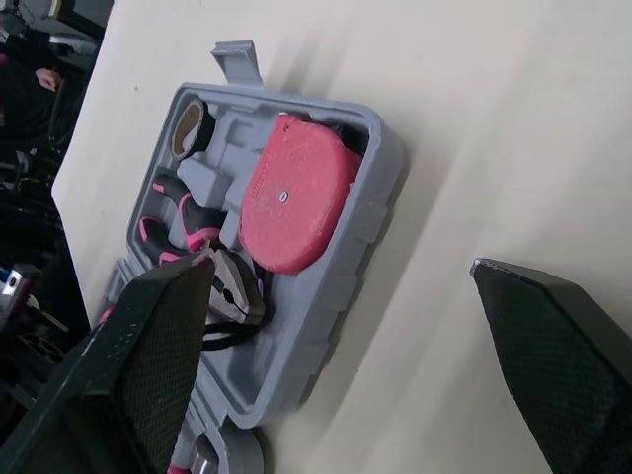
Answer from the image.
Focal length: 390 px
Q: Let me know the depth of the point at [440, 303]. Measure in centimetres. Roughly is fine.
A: 11 centimetres
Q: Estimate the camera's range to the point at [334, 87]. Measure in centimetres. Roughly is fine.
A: 17 centimetres
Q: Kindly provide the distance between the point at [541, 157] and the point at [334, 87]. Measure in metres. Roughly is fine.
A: 0.10 metres
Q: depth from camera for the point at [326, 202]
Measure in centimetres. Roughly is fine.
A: 13 centimetres
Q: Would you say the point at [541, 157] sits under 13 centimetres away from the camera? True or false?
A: true
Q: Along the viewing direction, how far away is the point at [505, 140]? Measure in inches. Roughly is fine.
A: 4 inches
